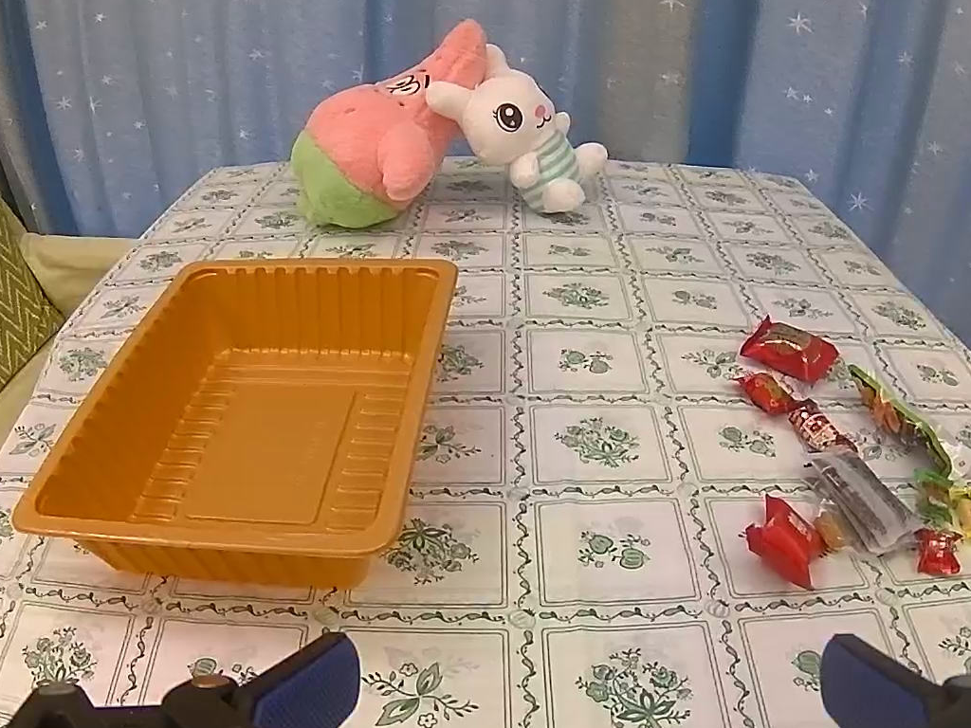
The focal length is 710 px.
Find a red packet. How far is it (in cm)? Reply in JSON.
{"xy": [777, 345], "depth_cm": 51.9}
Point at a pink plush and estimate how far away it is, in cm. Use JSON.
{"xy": [381, 136], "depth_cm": 57.8}
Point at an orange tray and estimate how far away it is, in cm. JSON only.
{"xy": [244, 444], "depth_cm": 42.0}
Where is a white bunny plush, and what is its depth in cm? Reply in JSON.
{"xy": [513, 127], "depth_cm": 62.5}
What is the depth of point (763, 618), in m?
0.361
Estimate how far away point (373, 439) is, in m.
0.433
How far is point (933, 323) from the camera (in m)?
0.614
